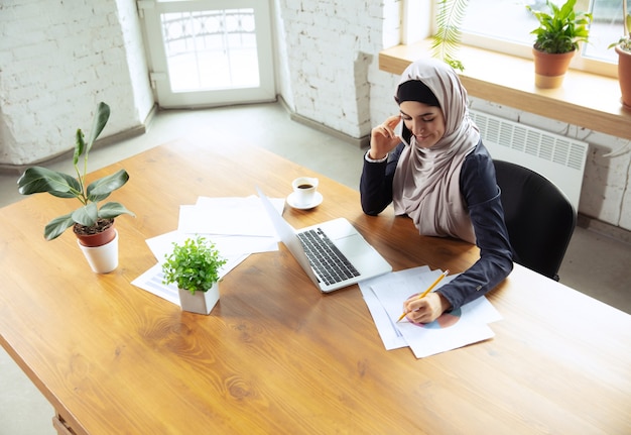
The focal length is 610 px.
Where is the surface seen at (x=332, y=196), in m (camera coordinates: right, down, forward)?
(0.06, -0.07, 2.07)

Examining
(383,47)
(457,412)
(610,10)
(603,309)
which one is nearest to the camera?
(457,412)

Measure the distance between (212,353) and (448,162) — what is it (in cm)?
86

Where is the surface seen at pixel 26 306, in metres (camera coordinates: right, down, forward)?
(-0.78, 0.24, 1.65)

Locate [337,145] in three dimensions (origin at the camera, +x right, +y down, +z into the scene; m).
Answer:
(0.14, -0.48, 4.06)

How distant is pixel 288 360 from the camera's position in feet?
4.67

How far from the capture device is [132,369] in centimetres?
142

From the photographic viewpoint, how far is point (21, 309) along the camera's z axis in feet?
5.38

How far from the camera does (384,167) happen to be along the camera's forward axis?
194 cm

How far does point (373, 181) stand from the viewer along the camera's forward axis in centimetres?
191

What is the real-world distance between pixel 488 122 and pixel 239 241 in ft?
6.14

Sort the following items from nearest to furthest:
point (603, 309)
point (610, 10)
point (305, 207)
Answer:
point (603, 309) → point (305, 207) → point (610, 10)

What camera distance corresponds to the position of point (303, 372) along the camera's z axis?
139cm

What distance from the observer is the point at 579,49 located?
9.62 ft

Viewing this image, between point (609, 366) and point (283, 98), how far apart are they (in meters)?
3.62

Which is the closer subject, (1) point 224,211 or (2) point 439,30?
(1) point 224,211

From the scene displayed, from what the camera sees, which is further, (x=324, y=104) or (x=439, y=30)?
(x=324, y=104)

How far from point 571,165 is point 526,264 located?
4.32 ft

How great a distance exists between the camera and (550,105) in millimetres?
2773

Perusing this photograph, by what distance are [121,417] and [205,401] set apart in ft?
0.59

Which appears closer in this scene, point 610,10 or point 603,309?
point 603,309

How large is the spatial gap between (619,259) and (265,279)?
1981 millimetres

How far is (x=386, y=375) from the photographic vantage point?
1368mm
